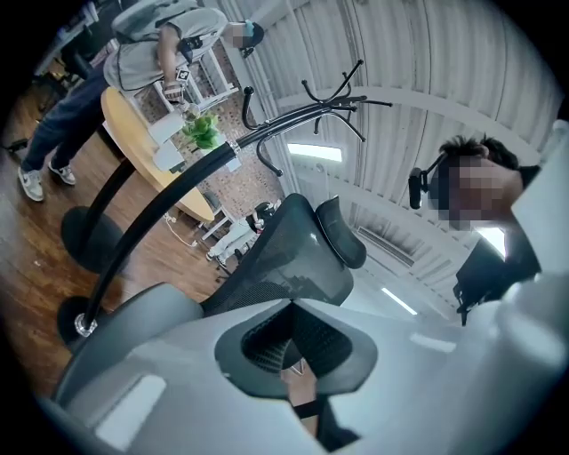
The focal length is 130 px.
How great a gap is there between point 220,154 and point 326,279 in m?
0.519

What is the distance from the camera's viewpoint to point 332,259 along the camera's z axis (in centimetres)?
49.5

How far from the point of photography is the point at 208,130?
1.294ft

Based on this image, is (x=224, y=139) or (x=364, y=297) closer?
(x=224, y=139)

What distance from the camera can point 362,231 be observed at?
2.504 metres

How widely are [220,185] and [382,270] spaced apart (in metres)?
4.020

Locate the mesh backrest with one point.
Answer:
(293,259)

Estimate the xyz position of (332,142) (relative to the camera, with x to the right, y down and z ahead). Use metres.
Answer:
(0.734, -1.470, 1.954)

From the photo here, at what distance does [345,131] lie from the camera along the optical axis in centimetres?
162.6

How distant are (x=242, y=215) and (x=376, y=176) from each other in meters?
2.769

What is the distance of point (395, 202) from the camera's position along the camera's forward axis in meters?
1.769

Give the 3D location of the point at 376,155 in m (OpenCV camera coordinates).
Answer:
(1.241, -1.046, 1.543)

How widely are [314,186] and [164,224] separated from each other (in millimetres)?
2867

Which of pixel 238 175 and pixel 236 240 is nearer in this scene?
pixel 236 240

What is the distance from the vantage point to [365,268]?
130.72 inches

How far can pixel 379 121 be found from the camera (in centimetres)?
117.3

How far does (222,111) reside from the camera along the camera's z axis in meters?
1.774

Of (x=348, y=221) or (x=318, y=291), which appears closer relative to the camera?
(x=318, y=291)

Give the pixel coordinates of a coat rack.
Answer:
(329, 99)
